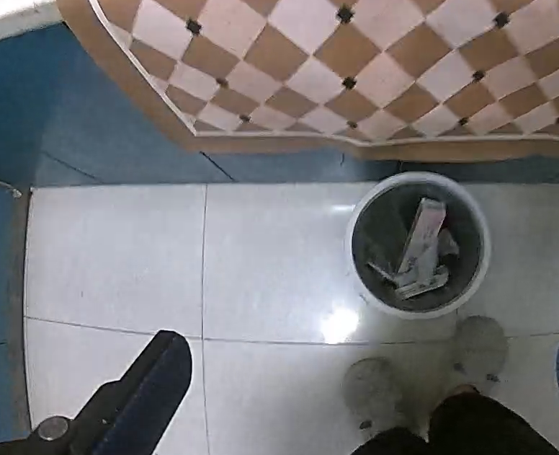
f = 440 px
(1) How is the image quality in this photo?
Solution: The photo is somewhat soft and grainy, with a bright glare spot on the floor tiles.
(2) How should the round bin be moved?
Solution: Hold the rim and keep it upright
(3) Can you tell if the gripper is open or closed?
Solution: No, not clearly visible
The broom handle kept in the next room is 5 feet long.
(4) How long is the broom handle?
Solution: The broom handle is 5 feet long.
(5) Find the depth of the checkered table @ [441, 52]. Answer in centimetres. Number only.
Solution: 32.8
